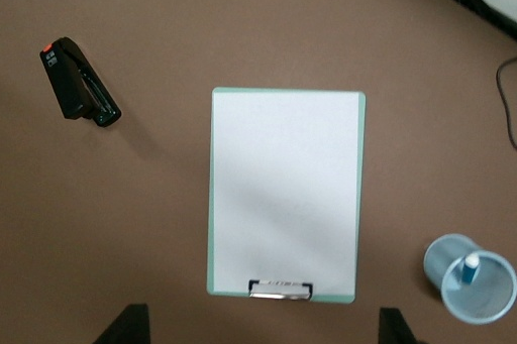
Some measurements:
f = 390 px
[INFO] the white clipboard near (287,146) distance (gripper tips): 0.418 m
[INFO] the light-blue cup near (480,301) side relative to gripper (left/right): right
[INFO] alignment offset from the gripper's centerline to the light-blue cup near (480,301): 0.259 m to the right and 0.146 m down
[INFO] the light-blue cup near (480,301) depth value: 0.509 m
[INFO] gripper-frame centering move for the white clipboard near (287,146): 0.006 m to the right and 0.052 m up
